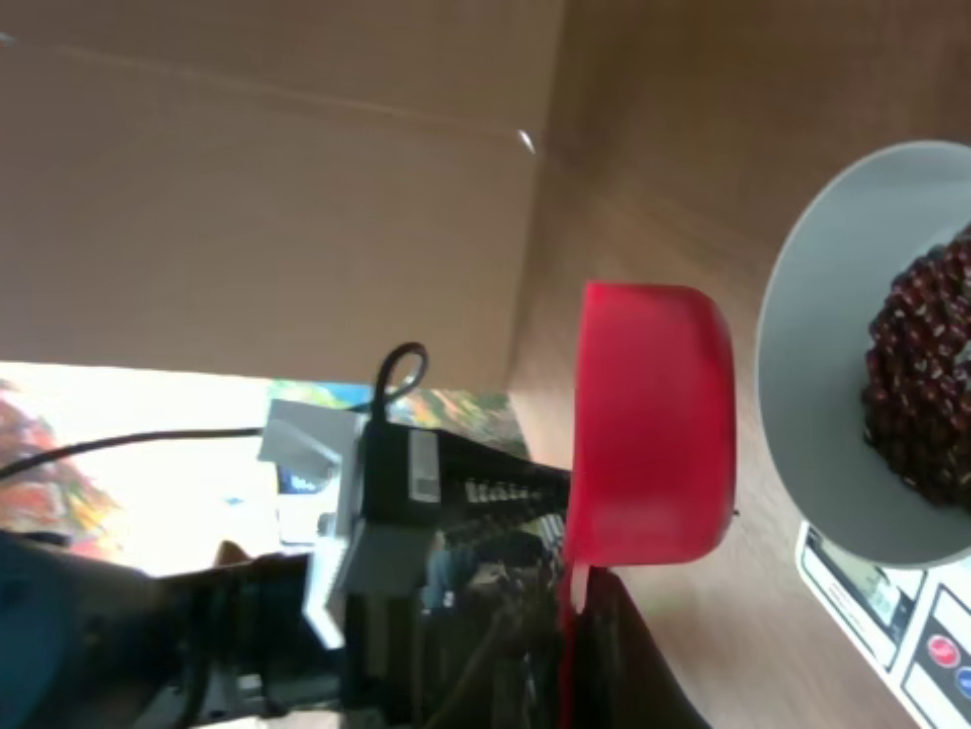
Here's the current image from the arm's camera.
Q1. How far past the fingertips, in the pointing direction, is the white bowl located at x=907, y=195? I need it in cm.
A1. 14.0 cm

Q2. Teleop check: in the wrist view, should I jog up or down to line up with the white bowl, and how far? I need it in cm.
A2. 3.3 cm up

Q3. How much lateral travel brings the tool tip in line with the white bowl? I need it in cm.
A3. 10.3 cm right

